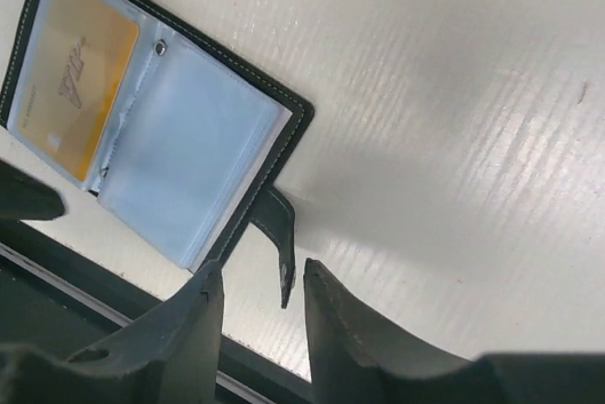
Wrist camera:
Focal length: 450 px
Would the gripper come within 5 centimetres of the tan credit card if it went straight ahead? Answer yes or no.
No
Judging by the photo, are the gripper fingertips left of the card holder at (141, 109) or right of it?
Right
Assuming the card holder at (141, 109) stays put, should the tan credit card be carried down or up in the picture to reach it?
Down
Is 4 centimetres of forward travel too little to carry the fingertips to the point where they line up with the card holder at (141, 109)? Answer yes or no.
Yes
